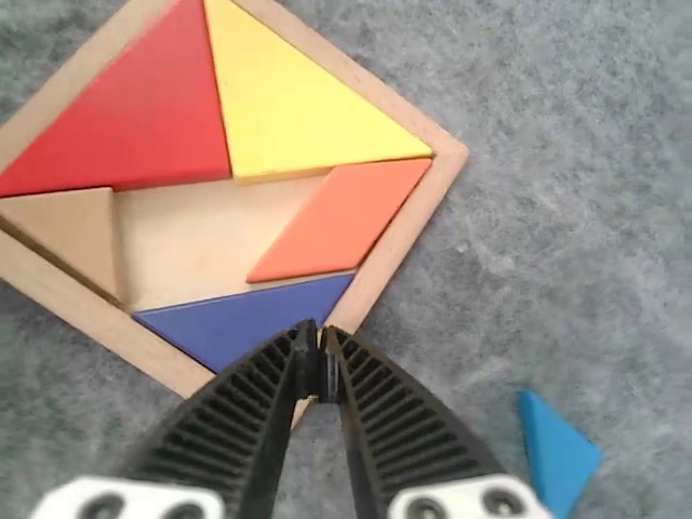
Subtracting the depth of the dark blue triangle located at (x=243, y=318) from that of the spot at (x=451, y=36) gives 4.4 cm.
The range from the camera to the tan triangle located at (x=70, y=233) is 14.2 cm.
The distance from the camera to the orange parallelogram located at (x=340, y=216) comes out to 16.1 cm.
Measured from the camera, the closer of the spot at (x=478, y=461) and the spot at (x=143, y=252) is the spot at (x=478, y=461).
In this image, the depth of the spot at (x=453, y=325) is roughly 17.3 cm.
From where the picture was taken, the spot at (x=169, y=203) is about 15.6 cm away.
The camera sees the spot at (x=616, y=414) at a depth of 18.2 cm.
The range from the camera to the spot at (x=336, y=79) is 16.9 cm.
